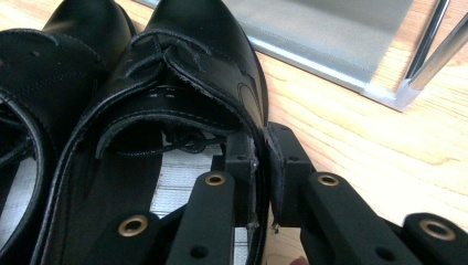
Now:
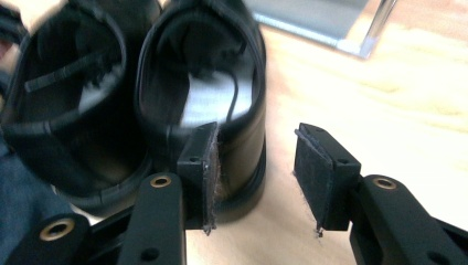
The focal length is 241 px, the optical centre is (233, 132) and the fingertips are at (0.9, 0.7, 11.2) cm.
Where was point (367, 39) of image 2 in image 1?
[407, 87]
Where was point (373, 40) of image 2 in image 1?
[418, 91]
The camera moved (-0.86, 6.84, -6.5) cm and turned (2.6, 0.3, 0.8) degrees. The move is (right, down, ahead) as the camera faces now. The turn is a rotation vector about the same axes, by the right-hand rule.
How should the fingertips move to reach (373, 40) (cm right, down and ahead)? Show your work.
Match in image 1: (418, 91)
Lens distortion: small
With the camera's turn undone = (418, 91) rotated by (-2.6, -0.3, -0.8) degrees = (414, 100)
Parallax in y = 100 - 40 = 60 px
Pixels from centre = 100 - 132 = -32 px
Depth = (focal length × move down - pixels from centre × move ahead) / parallax = (241 × 6.84 - (-32) × (-6.5)) / 60 = (1648.44 - 208) / 60 = 1440.44 / 60 = 24.0 cm
Right of the camera ≈ 14.1 cm
Down from the camera ≈ -9.3 cm
From the fingertips = (right, down, depth) - fingertips = (14.1, -9.3, 24.0) - (0.9, 0.7, 11.2) = (13.2, -10.0, 12.8) cm
Between the fingers? no
